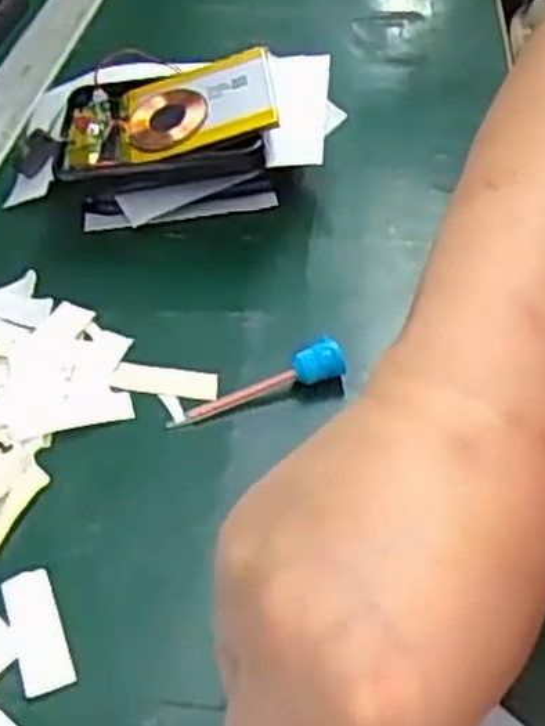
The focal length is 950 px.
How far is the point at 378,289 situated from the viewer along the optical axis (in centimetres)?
45.4

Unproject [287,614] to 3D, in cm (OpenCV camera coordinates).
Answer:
(0.3, 5.4, 21.1)

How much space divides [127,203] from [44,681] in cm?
25.0

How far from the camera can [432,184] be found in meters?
0.517

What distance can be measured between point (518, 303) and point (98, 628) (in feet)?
0.594

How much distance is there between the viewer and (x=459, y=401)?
0.764ft

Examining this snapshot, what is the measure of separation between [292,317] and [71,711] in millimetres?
195

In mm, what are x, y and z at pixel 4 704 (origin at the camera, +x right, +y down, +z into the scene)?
(-83, 106, 312)

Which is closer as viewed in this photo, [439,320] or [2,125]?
[439,320]

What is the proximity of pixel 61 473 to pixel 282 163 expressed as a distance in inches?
7.30

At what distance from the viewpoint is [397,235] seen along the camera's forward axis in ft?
1.592

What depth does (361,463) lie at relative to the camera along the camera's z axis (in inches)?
9.14

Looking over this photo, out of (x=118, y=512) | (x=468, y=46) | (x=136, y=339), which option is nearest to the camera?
(x=118, y=512)

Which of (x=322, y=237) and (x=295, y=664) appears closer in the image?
(x=295, y=664)

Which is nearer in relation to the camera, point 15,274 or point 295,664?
point 295,664

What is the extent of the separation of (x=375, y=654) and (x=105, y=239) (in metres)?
0.325

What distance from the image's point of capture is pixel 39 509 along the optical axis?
36.4 centimetres

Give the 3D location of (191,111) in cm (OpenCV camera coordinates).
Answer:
(-4.1, -12.7, 47.3)

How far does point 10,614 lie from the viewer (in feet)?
1.090

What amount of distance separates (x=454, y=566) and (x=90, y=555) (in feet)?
0.569

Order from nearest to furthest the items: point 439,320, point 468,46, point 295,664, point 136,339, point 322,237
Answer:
point 295,664, point 439,320, point 136,339, point 322,237, point 468,46

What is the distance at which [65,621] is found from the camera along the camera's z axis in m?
0.332

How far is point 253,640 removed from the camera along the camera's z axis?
0.715 feet
